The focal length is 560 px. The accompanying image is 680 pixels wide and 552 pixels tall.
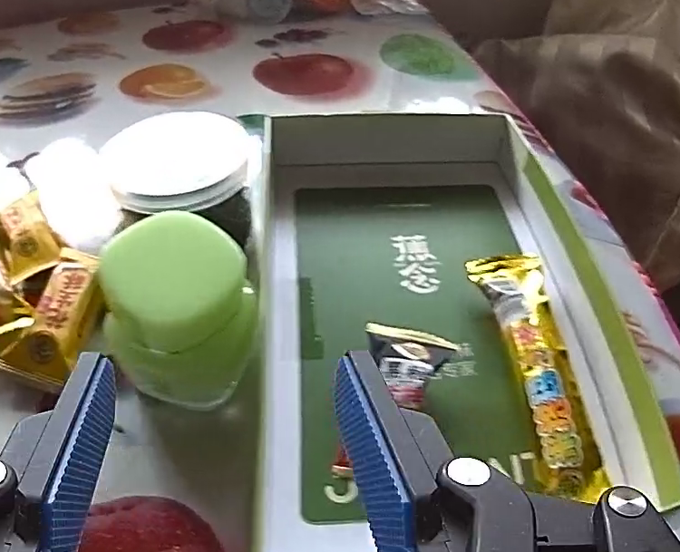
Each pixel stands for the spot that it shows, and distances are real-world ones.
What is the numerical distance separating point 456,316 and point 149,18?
486 millimetres

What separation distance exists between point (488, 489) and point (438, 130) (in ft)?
0.893

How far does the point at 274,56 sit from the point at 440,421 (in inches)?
14.28

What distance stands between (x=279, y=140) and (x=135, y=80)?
19.4cm

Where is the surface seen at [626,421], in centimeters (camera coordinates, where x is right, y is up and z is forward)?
(11.9, -6.1, 20.3)

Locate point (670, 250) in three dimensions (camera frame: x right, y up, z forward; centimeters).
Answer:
(36.4, 1.7, 53.4)

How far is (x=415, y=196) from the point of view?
0.317 m

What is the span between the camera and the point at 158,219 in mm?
200

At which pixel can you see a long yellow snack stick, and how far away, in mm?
[540, 374], 209 mm

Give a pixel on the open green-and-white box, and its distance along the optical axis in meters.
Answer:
(575,238), 0.252 meters

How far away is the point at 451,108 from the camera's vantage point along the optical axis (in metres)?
0.394

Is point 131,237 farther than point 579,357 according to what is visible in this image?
No

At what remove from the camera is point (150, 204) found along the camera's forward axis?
225 millimetres

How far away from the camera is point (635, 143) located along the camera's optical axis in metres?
0.562

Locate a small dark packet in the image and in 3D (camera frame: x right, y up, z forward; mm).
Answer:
(409, 360), at (27, -32, 211)

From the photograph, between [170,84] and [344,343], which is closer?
[344,343]

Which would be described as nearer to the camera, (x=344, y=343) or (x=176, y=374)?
(x=176, y=374)

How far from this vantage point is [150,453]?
20.4 centimetres

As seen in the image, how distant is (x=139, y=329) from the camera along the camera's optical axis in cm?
17.9

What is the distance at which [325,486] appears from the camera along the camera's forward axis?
198 mm
